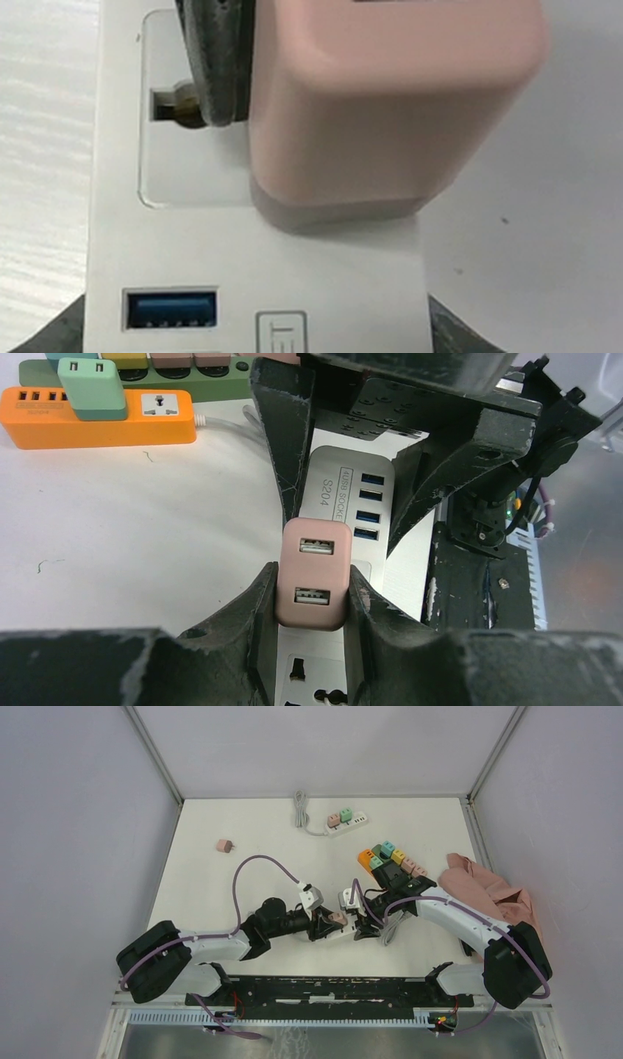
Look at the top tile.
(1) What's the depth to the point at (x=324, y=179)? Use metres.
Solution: Around 0.090 m
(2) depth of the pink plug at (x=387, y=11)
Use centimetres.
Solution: Around 7.2 cm
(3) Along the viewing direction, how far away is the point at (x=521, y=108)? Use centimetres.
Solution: Around 23.6 cm
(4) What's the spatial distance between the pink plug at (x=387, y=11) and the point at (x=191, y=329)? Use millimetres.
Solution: Around 54 mm
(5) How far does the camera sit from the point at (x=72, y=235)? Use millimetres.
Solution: Around 237 mm
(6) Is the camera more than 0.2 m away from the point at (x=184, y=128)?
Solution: No
